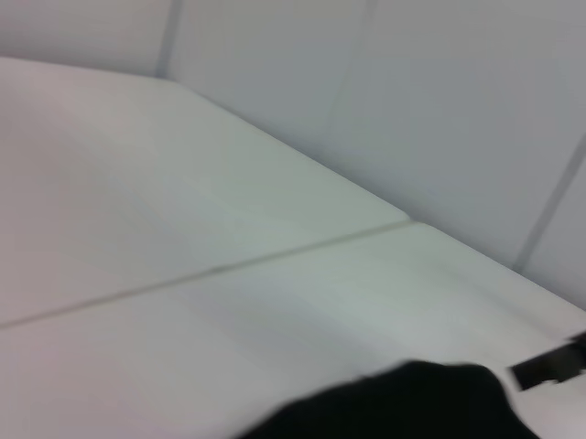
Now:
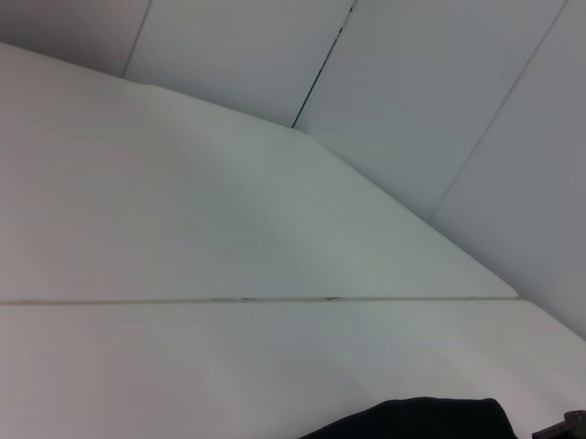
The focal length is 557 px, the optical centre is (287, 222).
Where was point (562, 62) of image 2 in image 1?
out of view
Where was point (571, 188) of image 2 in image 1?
[444, 104]
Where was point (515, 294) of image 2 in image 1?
[406, 218]
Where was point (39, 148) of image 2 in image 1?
out of view
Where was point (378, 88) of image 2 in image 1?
[244, 23]
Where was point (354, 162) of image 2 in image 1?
[233, 106]
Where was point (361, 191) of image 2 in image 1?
[243, 138]
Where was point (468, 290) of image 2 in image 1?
[360, 224]
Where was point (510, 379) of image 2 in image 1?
[407, 309]
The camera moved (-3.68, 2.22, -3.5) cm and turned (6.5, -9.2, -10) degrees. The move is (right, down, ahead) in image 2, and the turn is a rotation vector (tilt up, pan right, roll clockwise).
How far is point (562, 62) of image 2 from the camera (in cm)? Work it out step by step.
In image 1: out of view, so can't triangulate
Estimated depth ≈ 89.4 cm
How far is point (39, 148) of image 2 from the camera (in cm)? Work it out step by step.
In image 1: out of view, so can't triangulate
Estimated depth ≈ 54.4 cm
